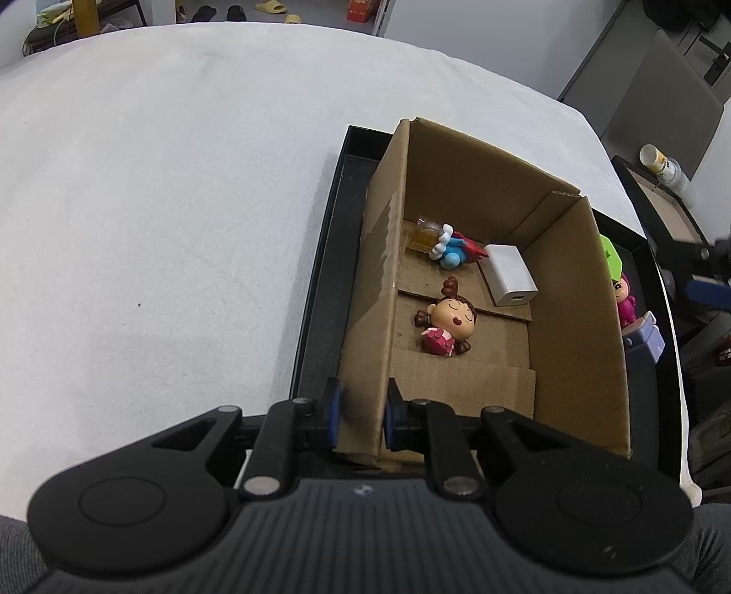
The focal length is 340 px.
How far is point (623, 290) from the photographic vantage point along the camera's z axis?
26.1cm

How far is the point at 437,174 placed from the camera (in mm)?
212

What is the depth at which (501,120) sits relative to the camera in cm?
39.4

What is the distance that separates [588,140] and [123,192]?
0.673 meters

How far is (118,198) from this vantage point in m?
0.226

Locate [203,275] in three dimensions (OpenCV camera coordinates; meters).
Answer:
(-0.107, -0.021, 0.214)

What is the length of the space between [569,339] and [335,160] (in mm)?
239

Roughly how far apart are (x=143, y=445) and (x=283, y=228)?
20.0 cm

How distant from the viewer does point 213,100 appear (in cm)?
30.1

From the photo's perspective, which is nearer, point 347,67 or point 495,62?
point 347,67

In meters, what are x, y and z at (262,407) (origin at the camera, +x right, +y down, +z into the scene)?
(-0.058, 0.059, 0.189)

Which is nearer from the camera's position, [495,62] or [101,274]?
[101,274]

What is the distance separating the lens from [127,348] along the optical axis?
7.18 inches

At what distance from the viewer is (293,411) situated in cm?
9.8

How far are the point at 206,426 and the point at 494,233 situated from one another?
0.243 meters

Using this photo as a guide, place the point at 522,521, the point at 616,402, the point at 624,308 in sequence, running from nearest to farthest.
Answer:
the point at 522,521
the point at 616,402
the point at 624,308

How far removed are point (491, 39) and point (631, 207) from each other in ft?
3.658

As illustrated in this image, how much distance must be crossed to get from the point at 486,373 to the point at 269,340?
14.1 cm

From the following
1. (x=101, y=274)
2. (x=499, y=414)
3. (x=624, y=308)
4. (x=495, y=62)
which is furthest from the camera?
(x=495, y=62)

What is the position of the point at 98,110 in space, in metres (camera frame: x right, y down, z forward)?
(-0.321, -0.240, 0.270)

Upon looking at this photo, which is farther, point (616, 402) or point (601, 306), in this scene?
point (601, 306)

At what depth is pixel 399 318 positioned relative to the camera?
0.222 metres

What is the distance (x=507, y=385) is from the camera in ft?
0.698
